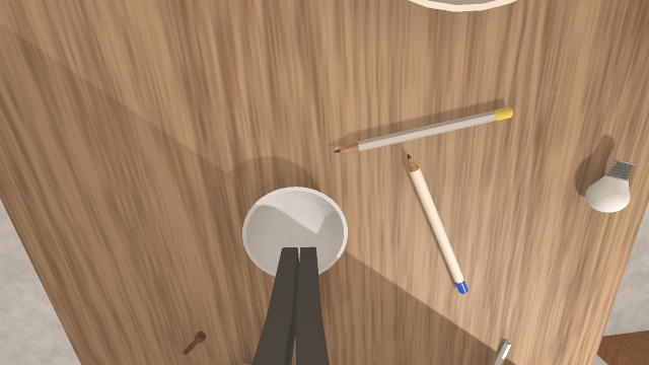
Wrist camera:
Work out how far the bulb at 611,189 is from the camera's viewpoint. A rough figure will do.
227mm

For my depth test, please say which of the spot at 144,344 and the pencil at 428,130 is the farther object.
The spot at 144,344

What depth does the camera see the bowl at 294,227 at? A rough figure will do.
233mm

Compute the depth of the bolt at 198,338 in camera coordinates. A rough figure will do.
256mm

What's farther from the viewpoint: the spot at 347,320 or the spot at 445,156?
The spot at 347,320

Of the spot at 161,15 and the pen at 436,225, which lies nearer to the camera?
The spot at 161,15

